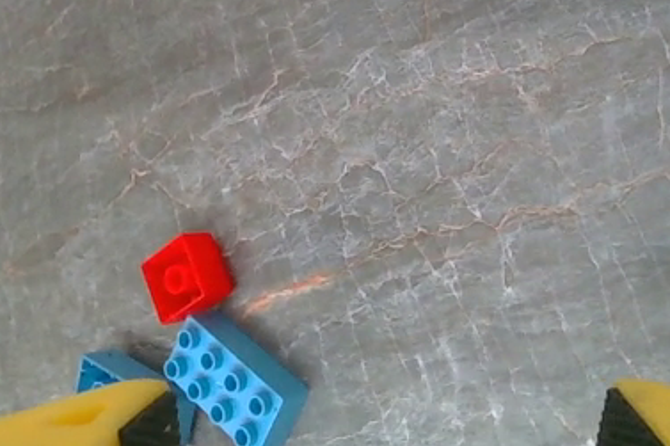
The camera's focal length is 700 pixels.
Is the red lego at 187,274 past the 0.4 meters mark from the gripper's fingertips when measured in a straight line?
no

Would moving the gripper to the right take it away from the on-edge light blue lego at 249,395?
yes

To be placed on the red lego at 187,274, does the on-edge light blue lego at 249,395 have to go down or up in the frame?
up

